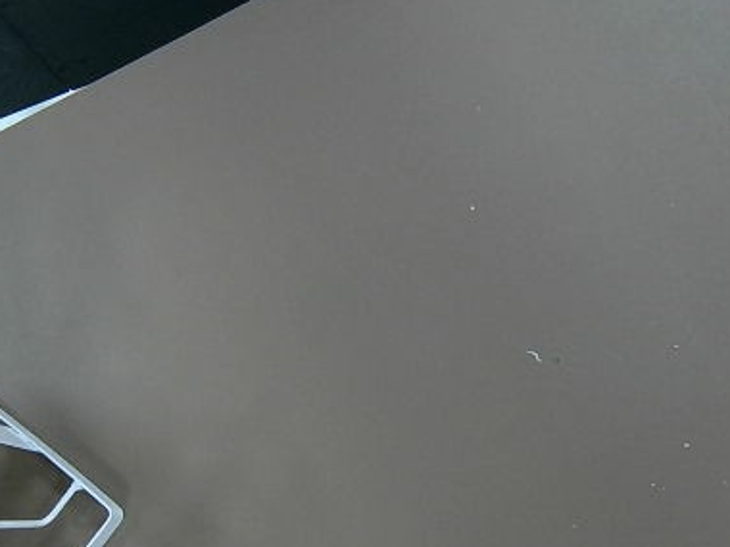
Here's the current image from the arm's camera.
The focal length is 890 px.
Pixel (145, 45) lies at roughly 23.5 inches from the camera.
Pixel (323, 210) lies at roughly 19.3 inches from the camera.
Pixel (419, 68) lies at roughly 20.0 inches from the camera.
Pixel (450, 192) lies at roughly 19.0 inches from the camera.
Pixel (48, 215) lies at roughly 20.2 inches from the camera.
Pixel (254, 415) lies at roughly 18.1 inches from the camera.
